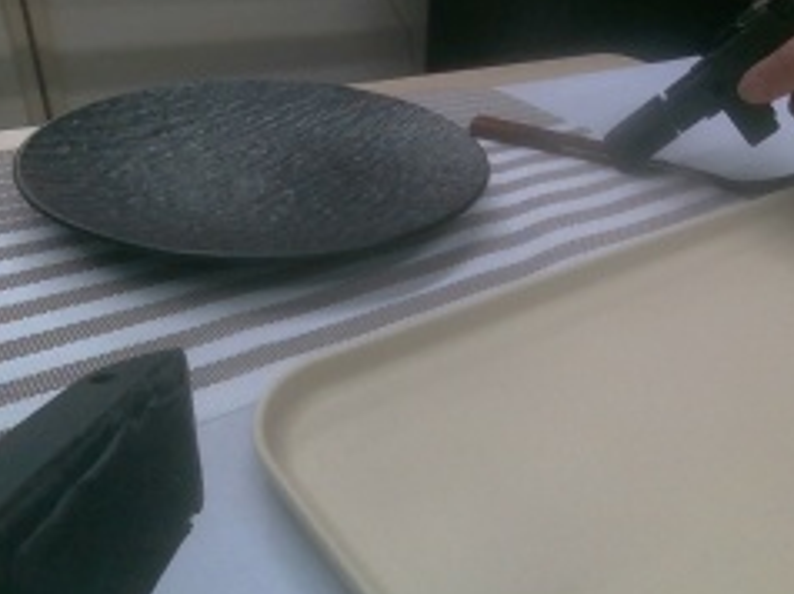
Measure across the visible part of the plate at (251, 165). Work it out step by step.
Real size ≈ 20.4 cm
Edges: (15, 170), (488, 170)
Size in pixels = 488 − 15 = 473 px
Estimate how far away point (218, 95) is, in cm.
40.3
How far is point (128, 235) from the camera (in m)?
0.266
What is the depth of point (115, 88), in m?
1.424
